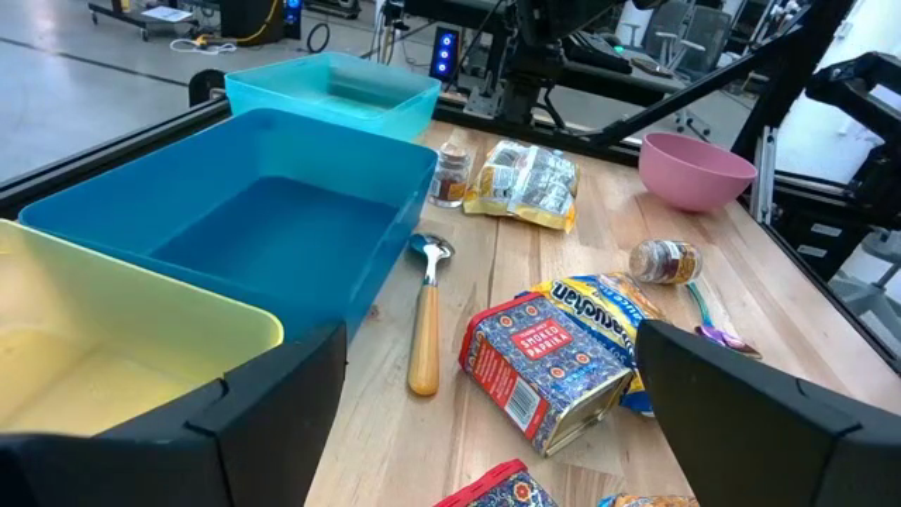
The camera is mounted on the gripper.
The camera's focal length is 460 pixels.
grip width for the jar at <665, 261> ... 3.8 cm
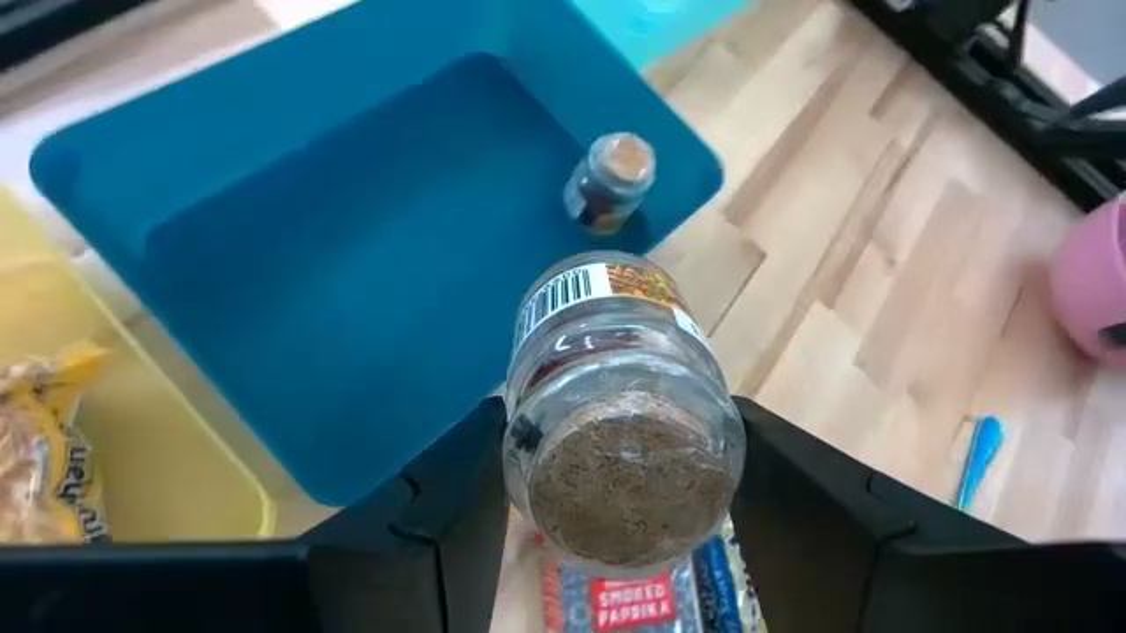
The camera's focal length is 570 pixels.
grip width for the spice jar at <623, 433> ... 3.7 cm
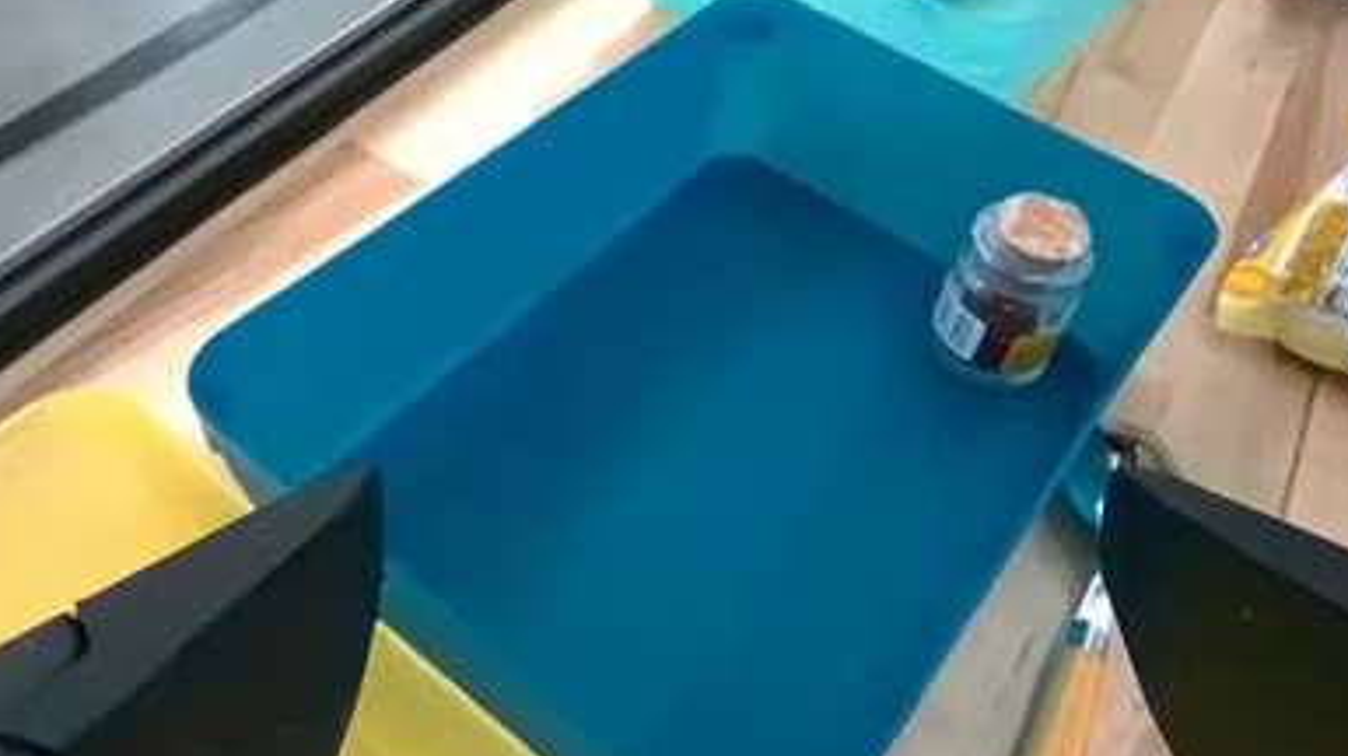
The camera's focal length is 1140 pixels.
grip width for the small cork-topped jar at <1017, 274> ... 3.8 cm
